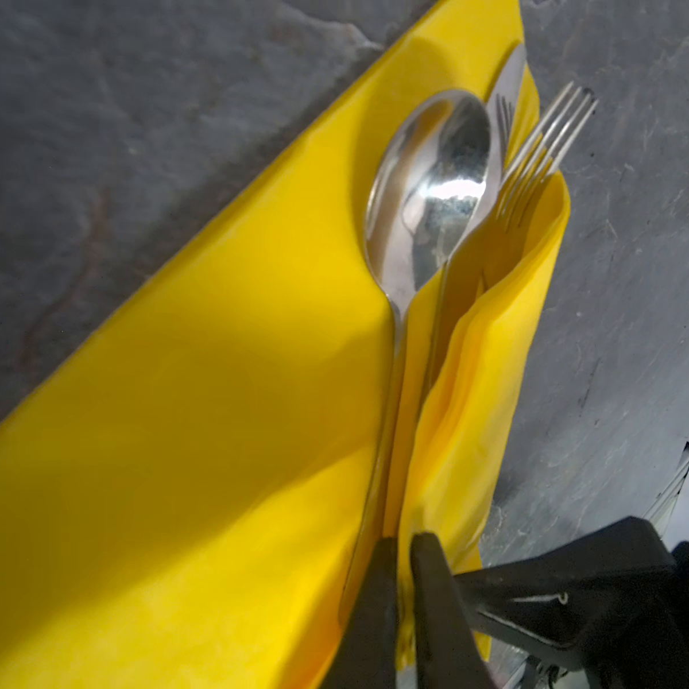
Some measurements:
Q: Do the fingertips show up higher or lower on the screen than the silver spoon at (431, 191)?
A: In the photo, the fingertips appear lower than the silver spoon at (431, 191).
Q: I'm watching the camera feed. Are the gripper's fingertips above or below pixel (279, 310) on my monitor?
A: The gripper's fingertips appear below pixel (279, 310) in the picture.
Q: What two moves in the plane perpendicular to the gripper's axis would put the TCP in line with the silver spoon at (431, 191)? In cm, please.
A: It's 0.8 cm right and 7.6 cm up in the gripper's frame.
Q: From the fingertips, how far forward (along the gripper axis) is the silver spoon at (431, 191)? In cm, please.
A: About 2.8 cm, forward only.
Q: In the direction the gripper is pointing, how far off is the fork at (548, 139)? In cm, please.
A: I'd say 7.8 cm.
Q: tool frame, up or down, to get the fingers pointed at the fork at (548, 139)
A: To aim directly at the fork at (548, 139), the end effector must shift, in its own frame, up.
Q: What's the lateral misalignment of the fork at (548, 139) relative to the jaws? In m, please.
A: 0.050 m right.
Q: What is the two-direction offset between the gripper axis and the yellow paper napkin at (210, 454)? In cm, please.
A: Go 4.1 cm left and 2.7 cm up.
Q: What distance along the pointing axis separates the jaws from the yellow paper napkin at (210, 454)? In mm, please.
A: 5 mm forward.
